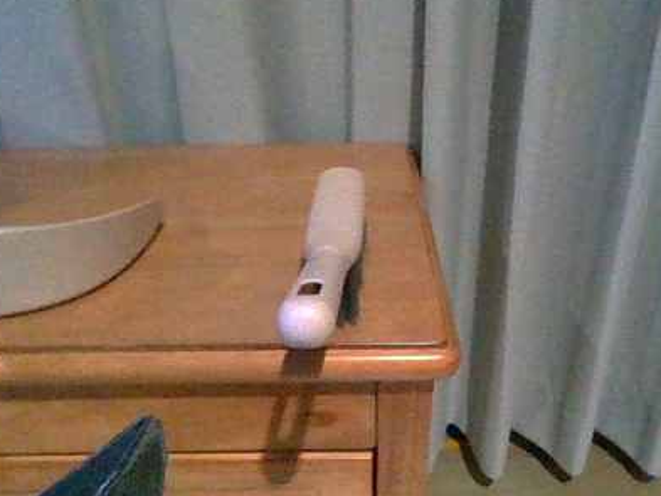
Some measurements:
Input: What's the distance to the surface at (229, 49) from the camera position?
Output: 763 mm.
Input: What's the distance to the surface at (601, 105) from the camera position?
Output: 744 mm.
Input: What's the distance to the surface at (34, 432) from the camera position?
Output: 478 mm.
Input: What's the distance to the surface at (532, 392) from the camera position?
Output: 974 mm.
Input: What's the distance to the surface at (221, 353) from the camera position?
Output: 436 mm.
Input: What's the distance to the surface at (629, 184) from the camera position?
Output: 742 mm.
